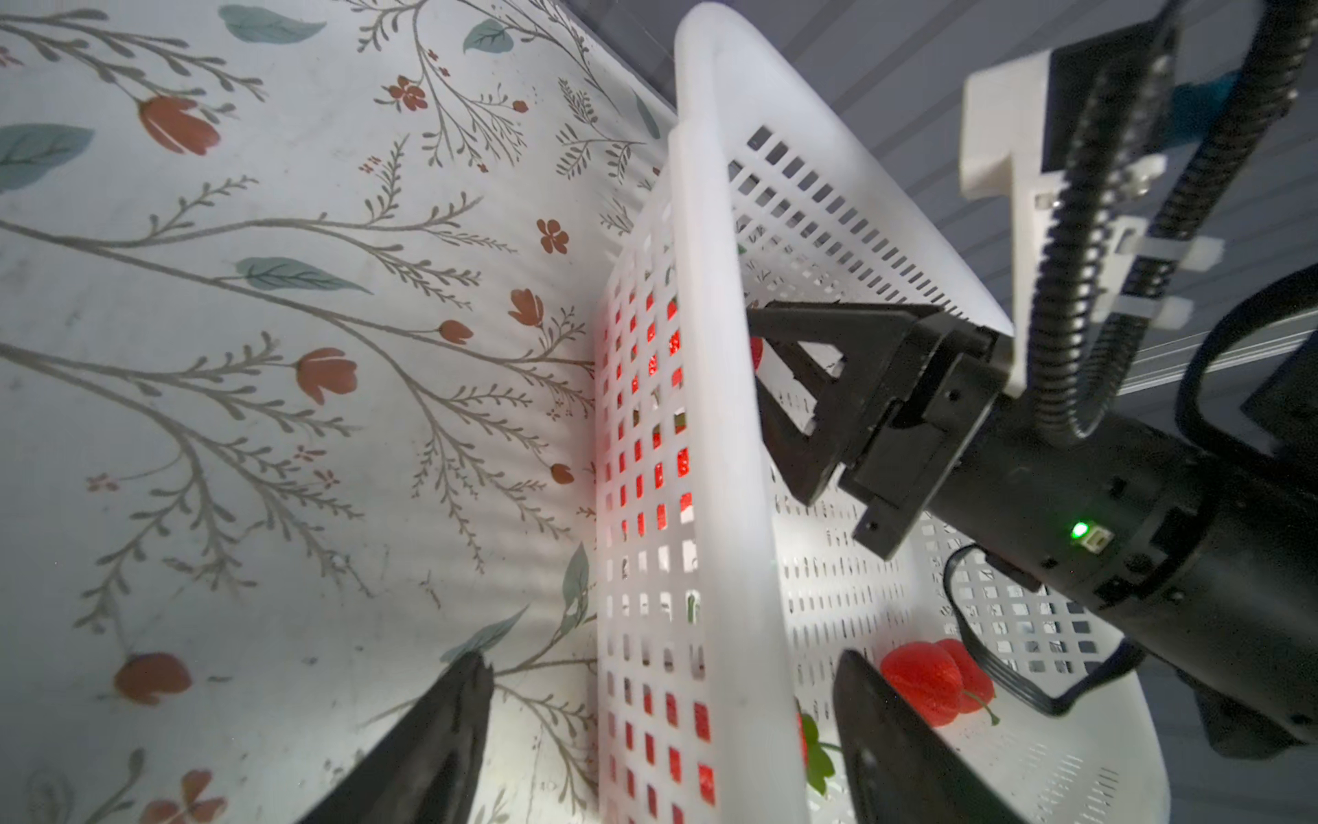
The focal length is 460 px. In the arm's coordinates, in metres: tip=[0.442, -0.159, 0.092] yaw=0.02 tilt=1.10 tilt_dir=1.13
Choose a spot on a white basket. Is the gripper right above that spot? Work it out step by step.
White basket: pixel (807, 605)
Spot straight below the gripper: (659, 673)
Error right in the picture: about 0.164 m
Error up in the picture: about 0.025 m
Picture right, in the arm's axes = (cos(yaw), sin(yaw)) = (cos(0.02), sin(0.02)) = (1.000, 0.020)
Picture up, in the arm's axes = (-sin(yaw), cos(yaw)) = (-0.020, 1.000)
Move = error right * picture right + error up * picture up = 0.164 * (1.000, 0.020) + 0.025 * (-0.020, 1.000) = (0.164, 0.028) m
New position = tip + move = (0.442, -0.159) + (0.164, 0.028) = (0.606, -0.131) m
Distance to move = sqrt(0.164^2 + 0.028^2) = 0.166 m
Lined up (within 0.02 m)? 0.166 >= 0.02, so no
